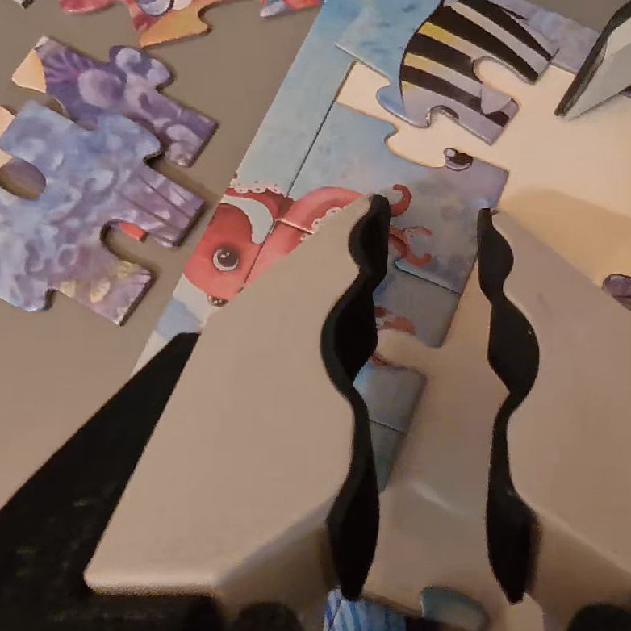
<question>The puzzle tray at <609, 165> — depth? Tell me briefly.</question>
<answer>Somewhere near 0.153 metres.</answer>
<question>How far away from the viewer does pixel <356, 274> sit? Tell me briefly.</question>
<answer>It's about 0.108 metres away.</answer>
<question>Please report the distance between the lens and pixel <540, 336>. Tell me briefly.</question>
<answer>Roughly 0.091 metres from the viewpoint.</answer>
<question>How far is pixel <84, 94> located from the puzzle tray at <609, 165>? Tell me briefly.</question>
<answer>roughly 0.130 metres</answer>
<question>From this vantage point, how far off is pixel <395, 40>? Tell me briefly.</question>
<answer>About 0.163 metres.</answer>
<question>Tell me if pixel <367, 307> is beyond 0.2 metres from the camera. True or false?</question>
<answer>False.</answer>
